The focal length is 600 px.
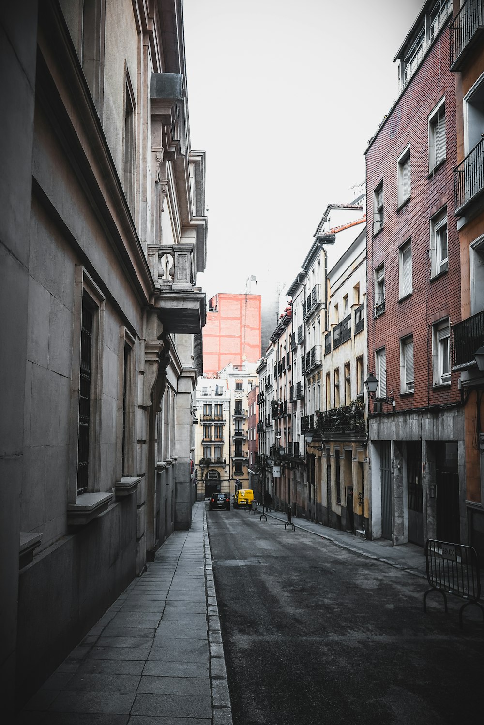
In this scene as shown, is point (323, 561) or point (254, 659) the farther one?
point (323, 561)

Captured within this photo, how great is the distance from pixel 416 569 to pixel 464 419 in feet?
13.2

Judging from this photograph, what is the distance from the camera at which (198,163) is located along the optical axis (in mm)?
26516

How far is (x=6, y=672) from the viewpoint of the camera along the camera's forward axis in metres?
3.56

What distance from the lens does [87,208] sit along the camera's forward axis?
721 centimetres

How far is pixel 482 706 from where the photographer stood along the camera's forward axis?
20.4ft

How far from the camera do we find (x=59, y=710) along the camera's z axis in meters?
5.20

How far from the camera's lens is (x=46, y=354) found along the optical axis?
226 inches

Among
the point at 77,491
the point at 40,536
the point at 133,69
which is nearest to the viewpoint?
the point at 40,536

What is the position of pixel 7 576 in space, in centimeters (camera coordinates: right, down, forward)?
(-139, 127, 357)

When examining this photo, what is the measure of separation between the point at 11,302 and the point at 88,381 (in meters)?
4.62

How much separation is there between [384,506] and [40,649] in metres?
18.8

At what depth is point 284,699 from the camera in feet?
20.8

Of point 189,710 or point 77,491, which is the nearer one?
point 189,710

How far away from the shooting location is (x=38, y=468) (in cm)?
545

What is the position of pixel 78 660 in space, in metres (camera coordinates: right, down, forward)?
(-1.80, 3.28, 6.62)

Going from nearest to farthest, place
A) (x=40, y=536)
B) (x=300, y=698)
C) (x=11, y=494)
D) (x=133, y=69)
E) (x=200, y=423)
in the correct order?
1. (x=11, y=494)
2. (x=40, y=536)
3. (x=300, y=698)
4. (x=133, y=69)
5. (x=200, y=423)

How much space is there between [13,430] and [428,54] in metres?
19.2

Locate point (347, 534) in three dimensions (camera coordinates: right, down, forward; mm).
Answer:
(4449, 7228, 25344)

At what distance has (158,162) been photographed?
1493 centimetres

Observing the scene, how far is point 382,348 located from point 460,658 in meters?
15.4

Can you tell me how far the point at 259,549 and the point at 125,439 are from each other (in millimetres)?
9335

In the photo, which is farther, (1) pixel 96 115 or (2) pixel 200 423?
(2) pixel 200 423
